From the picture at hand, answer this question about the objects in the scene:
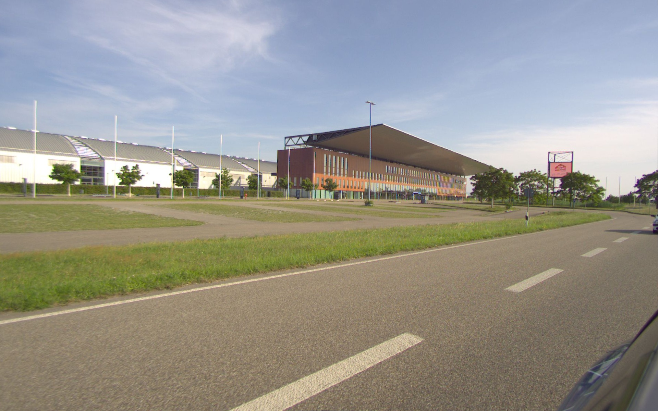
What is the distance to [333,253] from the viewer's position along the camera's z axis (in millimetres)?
8790

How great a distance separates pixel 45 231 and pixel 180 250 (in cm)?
1243

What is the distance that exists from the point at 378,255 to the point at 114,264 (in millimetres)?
6409

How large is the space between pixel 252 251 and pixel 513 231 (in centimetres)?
1336

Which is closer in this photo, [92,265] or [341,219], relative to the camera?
[92,265]

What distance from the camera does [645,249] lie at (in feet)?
36.8

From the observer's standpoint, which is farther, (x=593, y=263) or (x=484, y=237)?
(x=484, y=237)

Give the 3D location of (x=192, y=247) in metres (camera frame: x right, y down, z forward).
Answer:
(-4.01, 1.33, 10.33)

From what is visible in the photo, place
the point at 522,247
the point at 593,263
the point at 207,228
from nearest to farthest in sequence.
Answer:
the point at 593,263 → the point at 522,247 → the point at 207,228

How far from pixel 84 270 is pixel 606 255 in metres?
13.4

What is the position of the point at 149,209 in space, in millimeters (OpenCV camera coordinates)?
(-17315, 753, 33748)

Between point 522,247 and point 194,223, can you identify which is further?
point 194,223

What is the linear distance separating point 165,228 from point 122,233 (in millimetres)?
2640

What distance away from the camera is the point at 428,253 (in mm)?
9856

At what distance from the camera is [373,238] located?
12.1 meters

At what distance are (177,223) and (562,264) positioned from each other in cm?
2141

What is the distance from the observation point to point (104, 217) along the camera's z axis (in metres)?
24.6

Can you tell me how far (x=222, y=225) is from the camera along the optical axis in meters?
22.7

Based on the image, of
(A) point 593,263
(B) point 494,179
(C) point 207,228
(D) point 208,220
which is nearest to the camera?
(A) point 593,263

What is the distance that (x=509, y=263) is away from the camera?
8.30 meters

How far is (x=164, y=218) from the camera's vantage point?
26.1 metres

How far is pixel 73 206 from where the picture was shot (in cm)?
3373

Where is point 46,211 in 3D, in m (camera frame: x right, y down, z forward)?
(-22.46, 0.74, 27.49)
